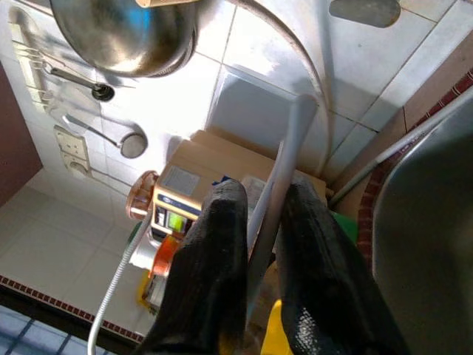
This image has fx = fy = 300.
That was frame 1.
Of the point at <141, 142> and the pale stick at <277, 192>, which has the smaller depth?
Closer: the pale stick at <277, 192>

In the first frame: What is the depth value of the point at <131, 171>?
I'd estimate 0.788 metres.

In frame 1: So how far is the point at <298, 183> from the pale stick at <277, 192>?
About 0.007 metres apart.

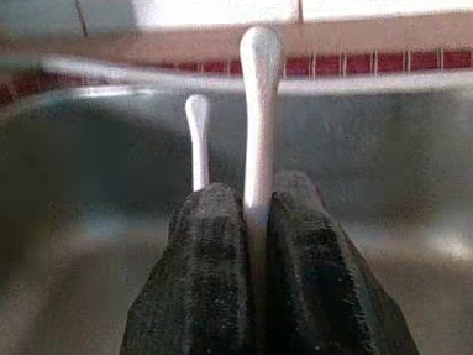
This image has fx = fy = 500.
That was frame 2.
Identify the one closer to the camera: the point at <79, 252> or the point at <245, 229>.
That would be the point at <245, 229>.

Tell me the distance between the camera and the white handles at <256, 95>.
It's 0.089 metres away.

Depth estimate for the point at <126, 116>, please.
The camera is 0.348 metres from the point at <126, 116>.

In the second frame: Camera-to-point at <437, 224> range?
It's about 0.333 metres away.

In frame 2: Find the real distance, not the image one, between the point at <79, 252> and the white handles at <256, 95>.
That's roughly 0.354 metres.

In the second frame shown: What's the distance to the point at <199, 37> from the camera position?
Maybe 0.375 metres.

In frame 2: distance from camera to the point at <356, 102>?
The camera is 0.300 metres from the point at <356, 102>.

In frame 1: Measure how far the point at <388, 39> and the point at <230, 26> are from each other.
About 0.210 metres.

